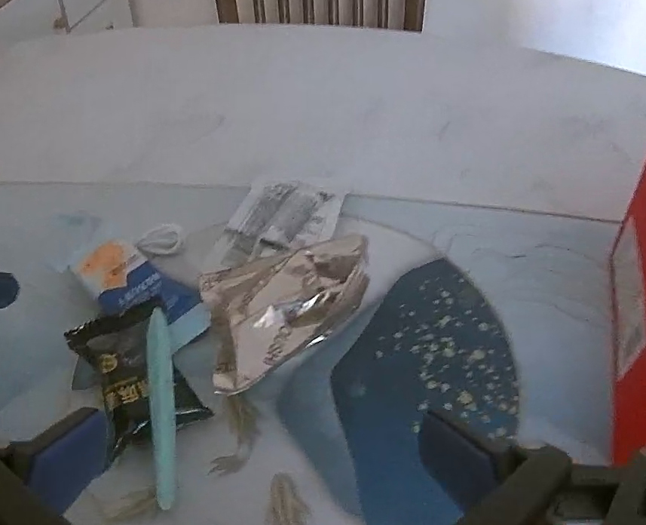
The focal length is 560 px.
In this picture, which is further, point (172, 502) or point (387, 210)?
point (387, 210)

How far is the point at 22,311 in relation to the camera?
32.0cm

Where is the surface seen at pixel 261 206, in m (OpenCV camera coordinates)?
(-0.040, -0.036, 0.360)

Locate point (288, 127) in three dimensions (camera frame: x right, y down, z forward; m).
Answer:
(-0.028, -0.112, 0.454)

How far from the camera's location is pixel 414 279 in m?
0.339

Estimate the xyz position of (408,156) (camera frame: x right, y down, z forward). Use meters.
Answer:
(0.067, -0.082, 0.426)

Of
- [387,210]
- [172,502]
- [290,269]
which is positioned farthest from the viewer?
[387,210]

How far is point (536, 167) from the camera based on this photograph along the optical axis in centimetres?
42.1

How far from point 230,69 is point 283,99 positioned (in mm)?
85

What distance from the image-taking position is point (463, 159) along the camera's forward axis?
42.5 cm

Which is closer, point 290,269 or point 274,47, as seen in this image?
point 290,269

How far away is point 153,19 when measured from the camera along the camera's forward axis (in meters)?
1.240

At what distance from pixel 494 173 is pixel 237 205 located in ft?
0.641

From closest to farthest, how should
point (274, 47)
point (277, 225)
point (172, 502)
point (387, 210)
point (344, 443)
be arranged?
1. point (172, 502)
2. point (344, 443)
3. point (277, 225)
4. point (387, 210)
5. point (274, 47)

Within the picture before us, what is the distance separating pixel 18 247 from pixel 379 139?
289 mm

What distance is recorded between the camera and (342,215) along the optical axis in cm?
37.9

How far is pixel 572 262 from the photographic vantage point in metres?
0.350

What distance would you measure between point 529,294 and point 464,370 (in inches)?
2.94

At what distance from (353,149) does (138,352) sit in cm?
24.3

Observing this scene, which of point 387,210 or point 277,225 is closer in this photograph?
point 277,225

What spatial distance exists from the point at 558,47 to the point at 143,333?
48.80 inches

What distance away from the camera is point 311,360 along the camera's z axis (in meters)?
0.298

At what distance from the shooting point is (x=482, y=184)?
1.325 ft
